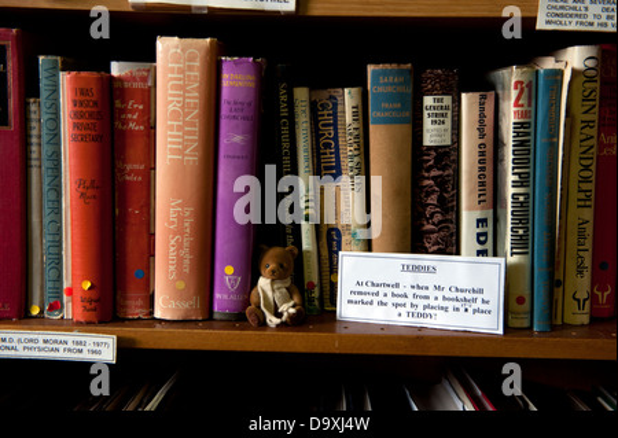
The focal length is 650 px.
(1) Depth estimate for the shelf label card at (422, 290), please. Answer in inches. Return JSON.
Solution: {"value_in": 21.9}
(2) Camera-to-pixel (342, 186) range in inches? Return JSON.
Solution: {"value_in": 22.6}
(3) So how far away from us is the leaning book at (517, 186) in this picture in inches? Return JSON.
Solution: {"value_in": 21.5}
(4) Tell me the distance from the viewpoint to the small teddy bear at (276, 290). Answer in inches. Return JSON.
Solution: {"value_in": 22.3}
